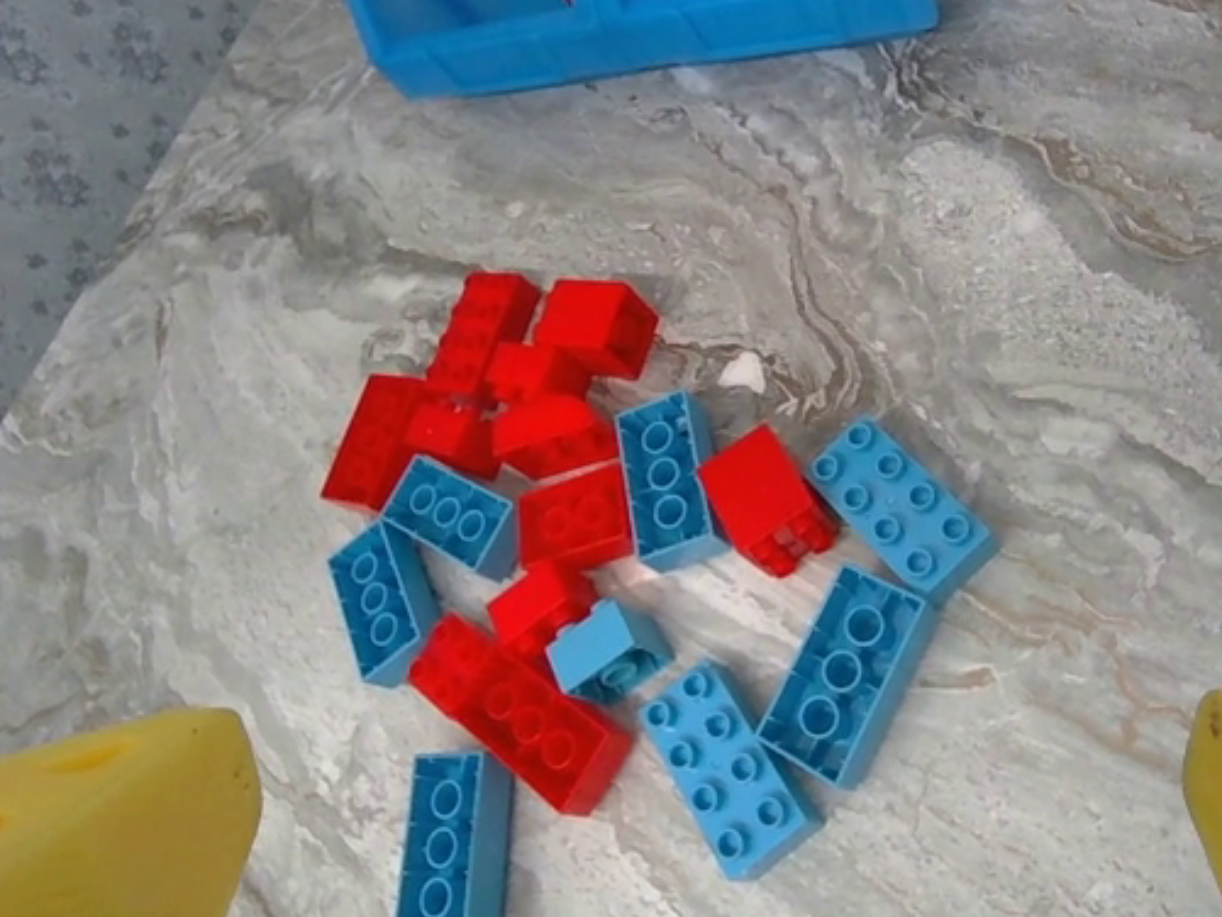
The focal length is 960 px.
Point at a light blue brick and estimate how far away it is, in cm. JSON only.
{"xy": [928, 535], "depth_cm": 31.5}
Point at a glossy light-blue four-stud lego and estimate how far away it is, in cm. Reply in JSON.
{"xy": [459, 798], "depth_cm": 34.1}
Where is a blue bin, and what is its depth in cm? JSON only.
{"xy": [498, 30], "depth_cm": 47.9}
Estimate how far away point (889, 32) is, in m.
0.416
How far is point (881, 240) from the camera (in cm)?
39.6
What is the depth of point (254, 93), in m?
0.674
